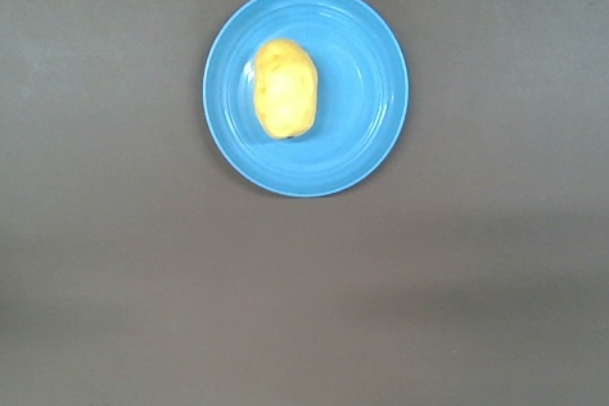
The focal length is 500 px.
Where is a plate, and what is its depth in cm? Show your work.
Pixel: (352, 46)
Opposite edges: (203, 89), (407, 89)
Size in pixels = 407 - 203 = 204 px
Actual size ≈ 20.1 cm
Depth = focal length * actual size / size in pixels = 500 * 20.1 / 204 = 49.3 cm
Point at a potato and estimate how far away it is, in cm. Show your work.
Pixel: (284, 68)
Opposite edges: (285, 39), (285, 138)
Size in pixels = 138 - 39 = 99 px
Actual size ≈ 9.0 cm
Depth = focal length * actual size / size in pixels = 500 * 9.0 / 99 = 45.5 cm
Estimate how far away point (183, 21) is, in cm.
48.8
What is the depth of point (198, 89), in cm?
50.4
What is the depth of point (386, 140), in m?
0.502
